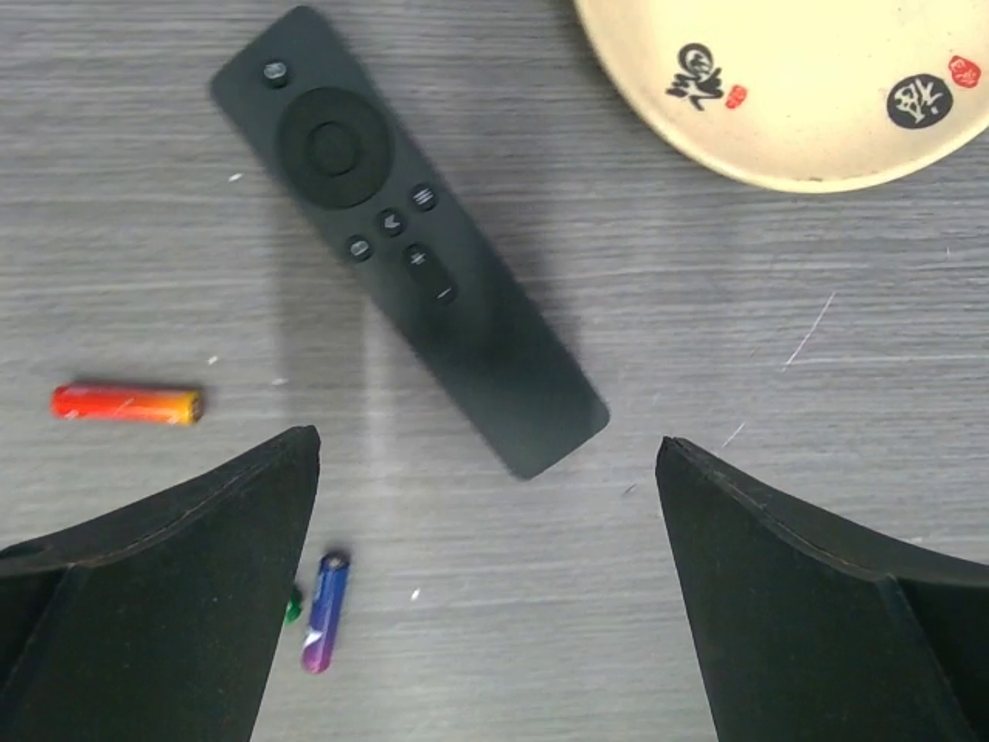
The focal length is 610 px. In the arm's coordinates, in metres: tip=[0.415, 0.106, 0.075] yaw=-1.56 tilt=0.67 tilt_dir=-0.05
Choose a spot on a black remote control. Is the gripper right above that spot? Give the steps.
Black remote control: at (297, 96)
Where the gripper would land: (481, 401)
Gap right in the picture ≈ -0.051 m
Gap up in the picture ≈ 0.089 m
Picture right, in the arm's axes = (cos(yaw), sin(yaw)) = (cos(-1.56), sin(-1.56)) = (0.011, -1.000)
Picture up, in the arm's axes = (-sin(yaw), cos(yaw)) = (1.000, 0.011)
Move = gap right · picture right + gap up · picture up = -0.051 · (0.011, -1.000) + 0.089 · (1.000, 0.011) = (0.088, 0.052) m
Goal = tip + move = (0.415, 0.106) + (0.088, 0.052) = (0.503, 0.158) m
Distance to move = √(0.088² + 0.052²) = 0.102 m
Lined up (within 0.02 m)? 0.102 ≥ 0.02, so no
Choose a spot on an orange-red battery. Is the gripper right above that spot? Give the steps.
Orange-red battery: at (73, 401)
Where the gripper would land: (481, 401)
Gap right in the picture ≈ -0.126 m
Gap up in the picture ≈ 0.001 m
Picture right, in the arm's axes = (cos(yaw), sin(yaw)) = (cos(-1.56), sin(-1.56)) = (0.011, -1.000)
Picture up, in the arm's axes = (-sin(yaw), cos(yaw)) = (1.000, 0.011)
Move = gap right · picture right + gap up · picture up = -0.126 · (0.011, -1.000) + 0.001 · (1.000, 0.011) = (0.000, 0.126) m
Goal = tip + move = (0.415, 0.106) + (0.000, 0.126) = (0.415, 0.232) m
Distance to move = √(0.000² + 0.126²) = 0.126 m
Lined up (within 0.02 m)? 0.126 ≥ 0.02, so no
